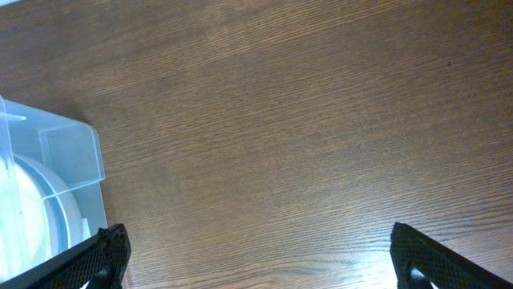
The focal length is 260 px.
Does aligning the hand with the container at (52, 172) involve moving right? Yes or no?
No.

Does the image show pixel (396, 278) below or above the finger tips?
Below.

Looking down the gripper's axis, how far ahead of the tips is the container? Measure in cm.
Approx. 18.0 cm.

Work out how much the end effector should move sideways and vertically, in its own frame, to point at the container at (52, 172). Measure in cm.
23.2 cm left; 8.2 cm down.

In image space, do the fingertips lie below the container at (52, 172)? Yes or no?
Yes.

